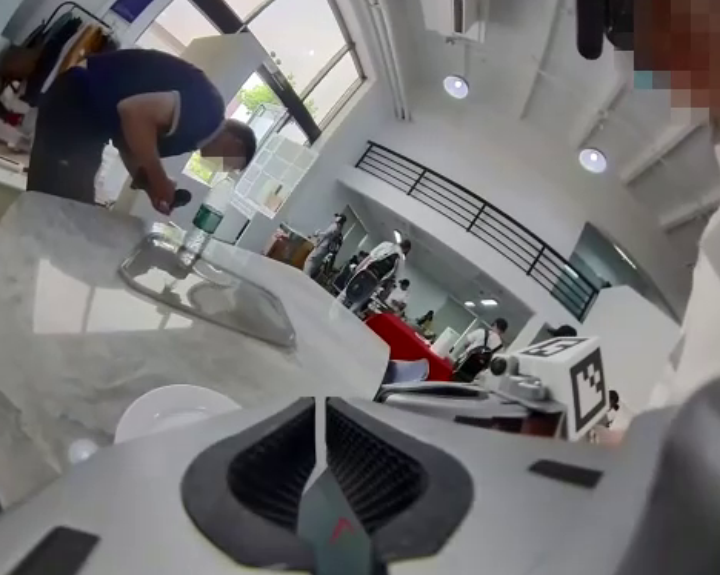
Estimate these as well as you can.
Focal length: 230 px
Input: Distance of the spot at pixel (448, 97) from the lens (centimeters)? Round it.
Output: Relative to the camera, the spot at pixel (448, 97) sits at a depth of 464 centimeters.
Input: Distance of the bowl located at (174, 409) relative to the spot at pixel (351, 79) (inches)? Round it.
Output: The distance of the spot at pixel (351, 79) from the bowl located at (174, 409) is about 226 inches.
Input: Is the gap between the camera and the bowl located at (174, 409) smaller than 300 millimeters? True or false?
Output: true
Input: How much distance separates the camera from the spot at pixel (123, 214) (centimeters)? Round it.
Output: The camera sees the spot at pixel (123, 214) at a depth of 36 centimeters.
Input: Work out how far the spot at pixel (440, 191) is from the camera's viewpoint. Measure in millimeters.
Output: The camera is separated from the spot at pixel (440, 191) by 4713 millimeters.
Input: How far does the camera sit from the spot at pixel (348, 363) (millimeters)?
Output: Measured from the camera, the spot at pixel (348, 363) is 600 millimeters away.
